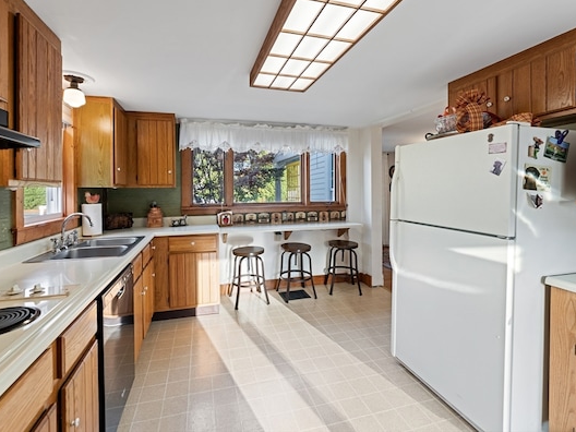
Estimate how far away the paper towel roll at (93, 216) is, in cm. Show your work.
Opposite edges: (91, 203), (92, 236)
Actual size ≈ 31.6 cm
Apparent size = √((92 - 91)² + (236 - 203)²) = 33 px
Focal length ≈ 290 px
Depth = focal length · actual size / apparent size = 290 · 31.6 / 33 = 277.7 cm
